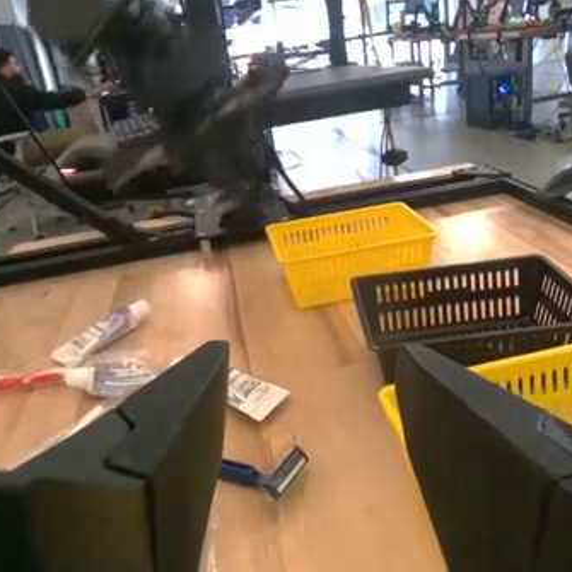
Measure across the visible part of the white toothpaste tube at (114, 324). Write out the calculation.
Physical size: about 10.3 cm
Opposite edges: (58, 363), (147, 303)
Size in pixels = sqrt((147 - 58)^2 + (363 - 303)^2) = 107 px
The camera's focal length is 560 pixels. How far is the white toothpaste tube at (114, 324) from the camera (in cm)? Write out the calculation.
Distance = focal length * physical size / size in pixels = 560 * 10.3 / 107 = 53.9 cm
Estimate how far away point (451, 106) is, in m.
4.78
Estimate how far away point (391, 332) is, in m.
0.47
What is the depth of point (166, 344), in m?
0.52
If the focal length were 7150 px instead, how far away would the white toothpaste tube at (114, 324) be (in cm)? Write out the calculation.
Distance = focal length * physical size / size in pixels = 7150 * 10.3 / 107 = 688.3 cm
